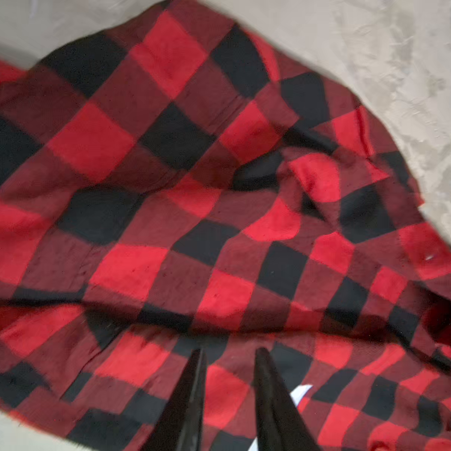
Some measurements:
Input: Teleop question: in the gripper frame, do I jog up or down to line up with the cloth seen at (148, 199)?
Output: It's up.
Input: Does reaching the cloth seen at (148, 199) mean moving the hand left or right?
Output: The answer is left.
